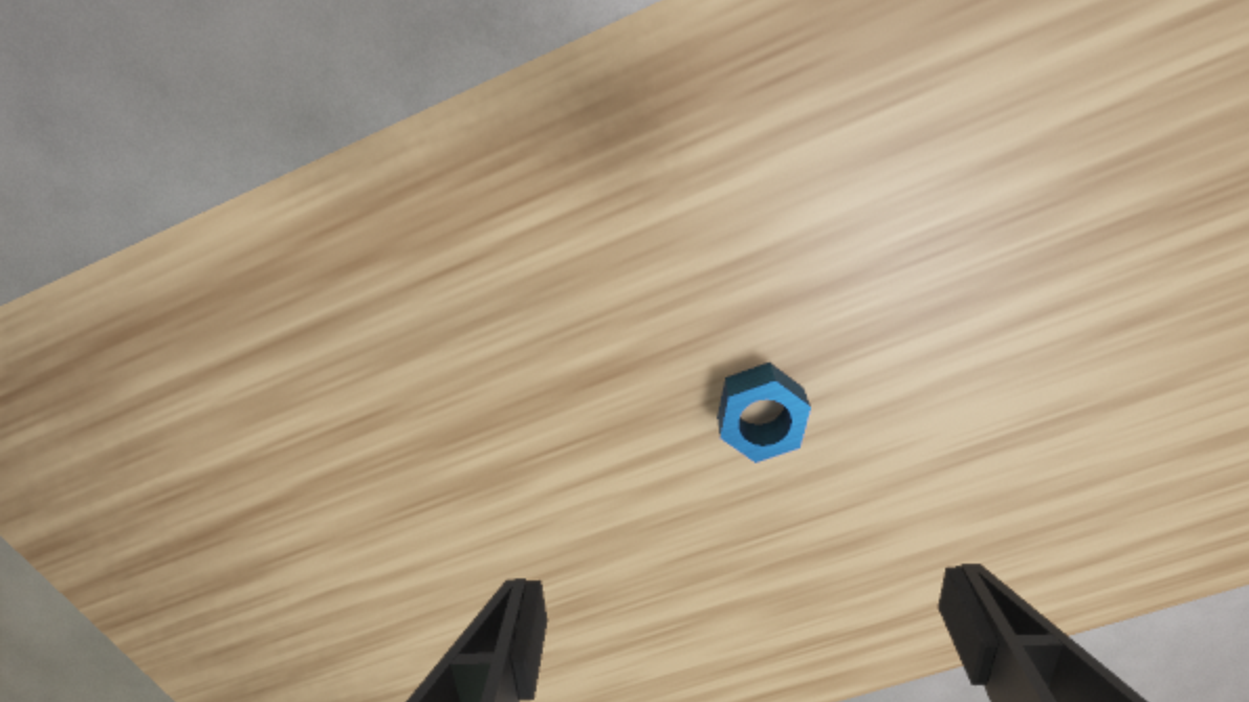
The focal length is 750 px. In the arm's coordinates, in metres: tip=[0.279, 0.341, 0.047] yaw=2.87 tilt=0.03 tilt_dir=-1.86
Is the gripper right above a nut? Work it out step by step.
Nut: at (770, 432)
Going straight down, the gripper lands at: (700, 298)
Error right in the picture ≈ 0.022 m
Error up in the picture ≈ -0.044 m
Picture right, in the arm's axes = (cos(yaw), sin(yaw)) = (cos(2.87), sin(2.87)) = (-0.963, 0.268)
Picture up, in the arm's axes = (-sin(yaw), cos(yaw)) = (-0.268, -0.963)
Move = error right × picture right + error up × picture up = 0.022 × (-0.963, 0.268) + (-0.044) × (-0.268, -0.963) = (-0.009, 0.048) m
Goal = tip + move = (0.279, 0.341) + (-0.009, 0.048) = (0.270, 0.389) m
Distance to move = √((-0.009)² + 0.048²) = 0.049 m
Lined up (within 0.02 m)? 0.049 ≥ 0.02, so no
